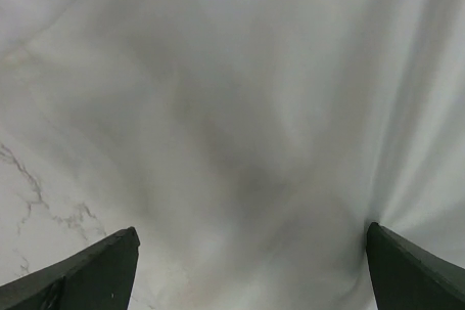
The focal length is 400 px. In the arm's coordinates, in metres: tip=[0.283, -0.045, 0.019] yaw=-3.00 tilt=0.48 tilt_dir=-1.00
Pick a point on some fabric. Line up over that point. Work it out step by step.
Fabric: pixel (264, 97)
Going straight down, the gripper lands at: (256, 223)
Error right in the picture ≈ 0.004 m
Error up in the picture ≈ 0.050 m
Picture right, in the arm's axes = (cos(yaw), sin(yaw)) = (cos(-3.00), sin(-3.00)) = (-0.990, -0.141)
Picture up, in the arm's axes = (-sin(yaw), cos(yaw)) = (0.141, -0.990)
Move = error right · picture right + error up · picture up = 0.004 · (-0.990, -0.141) + 0.050 · (0.141, -0.990) = (0.003, -0.050) m
Goal = tip + move = (0.283, -0.045) + (0.003, -0.050) = (0.286, -0.095) m
Distance to move = √(0.003² + (-0.050)²) = 0.050 m
Already lined up (within 0.02 m)? 0.050 ≥ 0.02, so no
